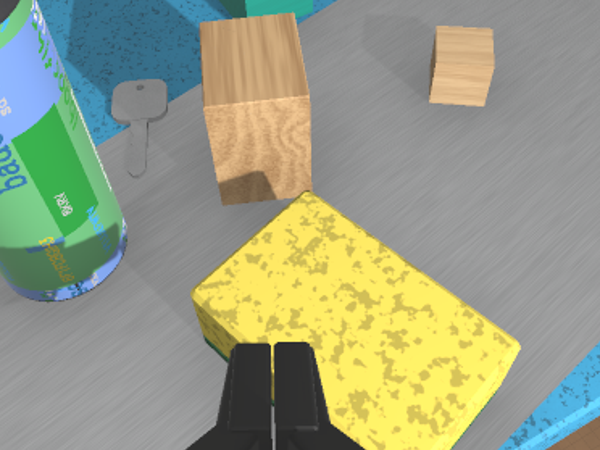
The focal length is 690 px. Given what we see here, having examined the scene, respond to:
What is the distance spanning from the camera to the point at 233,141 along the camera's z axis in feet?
0.863

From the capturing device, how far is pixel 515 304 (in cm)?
26.8

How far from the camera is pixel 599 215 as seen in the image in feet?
0.952

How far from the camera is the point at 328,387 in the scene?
0.212m

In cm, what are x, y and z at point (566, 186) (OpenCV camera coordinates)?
(11.4, -1.7, 29.9)

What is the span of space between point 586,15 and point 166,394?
28.4 cm

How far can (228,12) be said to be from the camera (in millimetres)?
371

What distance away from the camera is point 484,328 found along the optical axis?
222 millimetres

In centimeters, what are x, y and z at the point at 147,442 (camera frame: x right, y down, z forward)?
(-5.3, 7.5, 24.2)

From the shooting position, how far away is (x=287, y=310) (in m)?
0.227

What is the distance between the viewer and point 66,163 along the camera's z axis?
22.1cm

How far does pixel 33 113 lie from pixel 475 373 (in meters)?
0.153
